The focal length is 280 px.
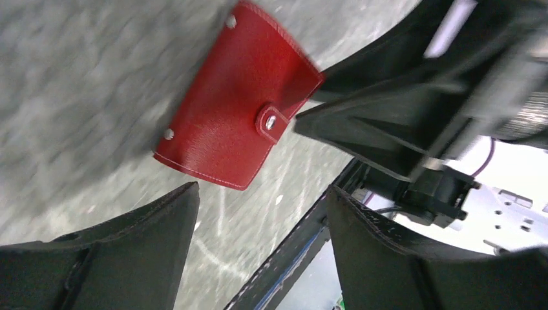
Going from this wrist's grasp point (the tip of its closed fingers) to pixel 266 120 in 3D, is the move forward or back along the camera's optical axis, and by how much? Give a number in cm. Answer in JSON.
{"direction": "forward", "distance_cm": 3.6}

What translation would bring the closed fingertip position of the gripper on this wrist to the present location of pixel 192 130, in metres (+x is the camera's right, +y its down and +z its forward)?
(-0.041, -0.033, 0.013)

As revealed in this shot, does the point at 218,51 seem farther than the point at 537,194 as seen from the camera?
No

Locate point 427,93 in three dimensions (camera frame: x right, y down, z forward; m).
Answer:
(0.084, -0.034, 0.151)

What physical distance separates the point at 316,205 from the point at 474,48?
0.944 ft

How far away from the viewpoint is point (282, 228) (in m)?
0.333

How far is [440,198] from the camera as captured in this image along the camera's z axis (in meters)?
0.377

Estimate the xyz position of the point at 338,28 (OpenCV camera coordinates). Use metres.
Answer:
(0.063, -0.123, 0.266)

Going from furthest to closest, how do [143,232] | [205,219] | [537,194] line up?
[537,194] → [205,219] → [143,232]

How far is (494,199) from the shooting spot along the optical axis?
1.184ft

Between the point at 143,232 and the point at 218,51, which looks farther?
the point at 218,51

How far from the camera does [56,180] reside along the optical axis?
0.130 metres

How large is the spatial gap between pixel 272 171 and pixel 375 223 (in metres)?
0.181

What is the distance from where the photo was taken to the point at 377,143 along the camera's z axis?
0.591 ft

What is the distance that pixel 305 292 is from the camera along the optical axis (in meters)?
0.490

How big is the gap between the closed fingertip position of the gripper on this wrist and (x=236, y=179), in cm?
4.7

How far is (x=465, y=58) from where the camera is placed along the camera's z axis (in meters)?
0.128

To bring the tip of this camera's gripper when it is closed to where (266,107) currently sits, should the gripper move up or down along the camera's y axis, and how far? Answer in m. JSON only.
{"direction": "up", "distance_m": 0.050}

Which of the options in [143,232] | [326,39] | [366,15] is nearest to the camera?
[143,232]

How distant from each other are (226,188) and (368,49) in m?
0.149

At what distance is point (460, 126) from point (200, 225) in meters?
0.188

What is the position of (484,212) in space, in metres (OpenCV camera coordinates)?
(0.274, 0.072, 0.356)

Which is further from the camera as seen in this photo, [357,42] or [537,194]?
[537,194]

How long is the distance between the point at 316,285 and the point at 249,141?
1.413 ft

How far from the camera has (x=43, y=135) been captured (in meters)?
0.120

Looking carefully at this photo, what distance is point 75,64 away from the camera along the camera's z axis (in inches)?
4.70

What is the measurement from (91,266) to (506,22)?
17.0 cm
